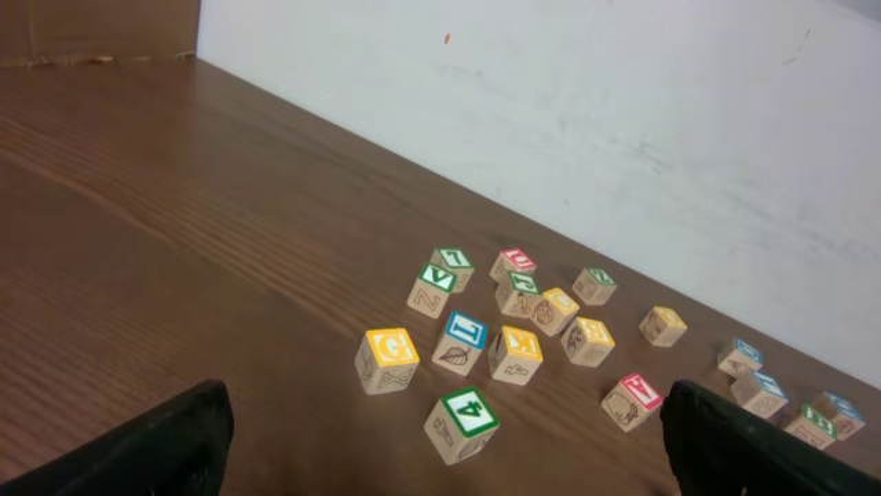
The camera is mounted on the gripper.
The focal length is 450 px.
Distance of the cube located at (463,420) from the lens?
The cube located at (463,420) sits about 26.6cm away.

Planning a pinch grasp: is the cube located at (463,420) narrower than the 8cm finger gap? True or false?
true

